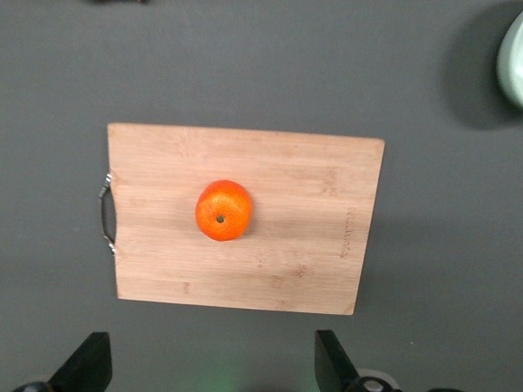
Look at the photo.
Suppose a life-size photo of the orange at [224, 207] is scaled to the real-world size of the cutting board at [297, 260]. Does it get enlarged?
yes

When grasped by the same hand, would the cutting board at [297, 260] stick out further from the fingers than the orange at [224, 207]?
yes

